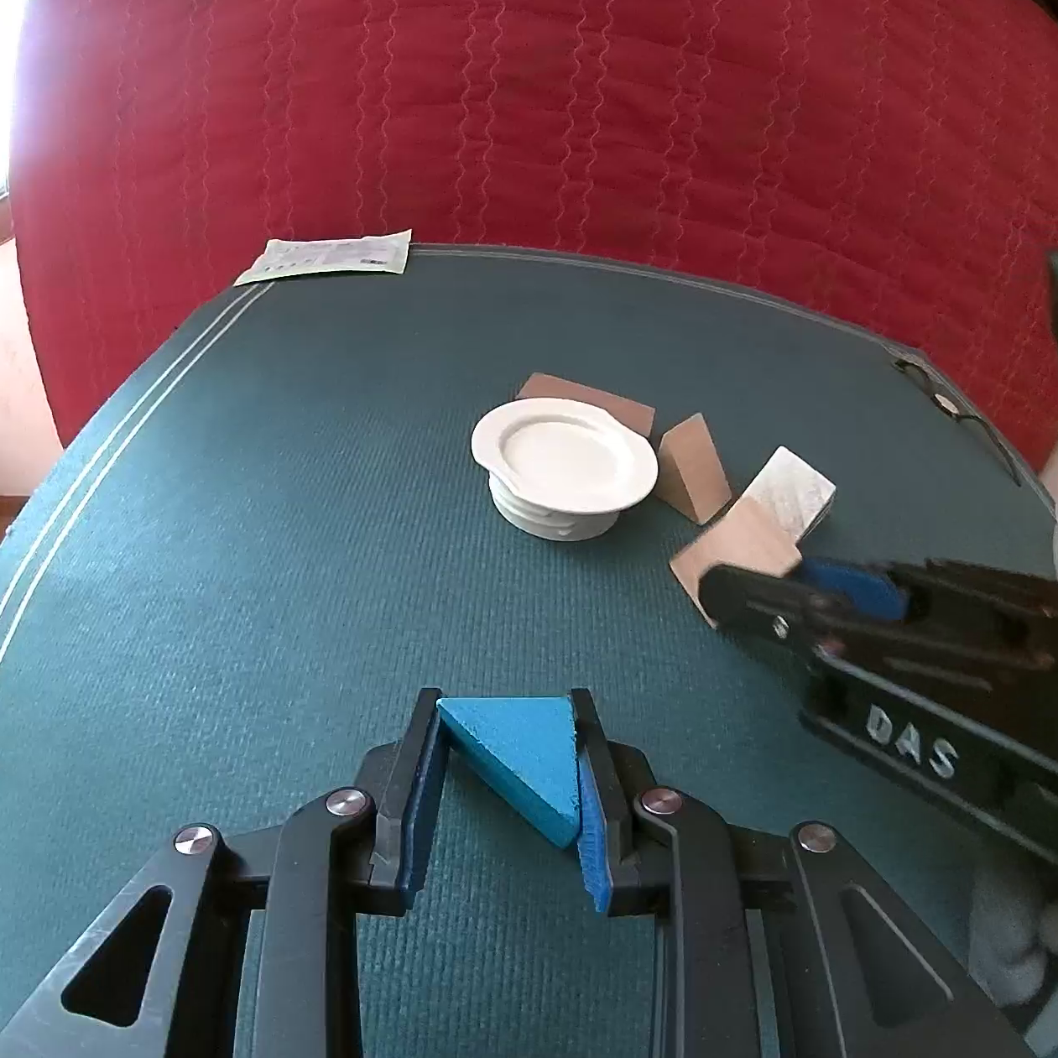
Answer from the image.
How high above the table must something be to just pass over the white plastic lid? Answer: 2.3 cm
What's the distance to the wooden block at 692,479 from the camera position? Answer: 19.0 cm
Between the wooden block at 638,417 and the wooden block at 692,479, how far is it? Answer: 4.2 cm
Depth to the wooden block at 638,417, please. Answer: 21.4 cm
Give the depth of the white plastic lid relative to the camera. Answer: 18.1 cm
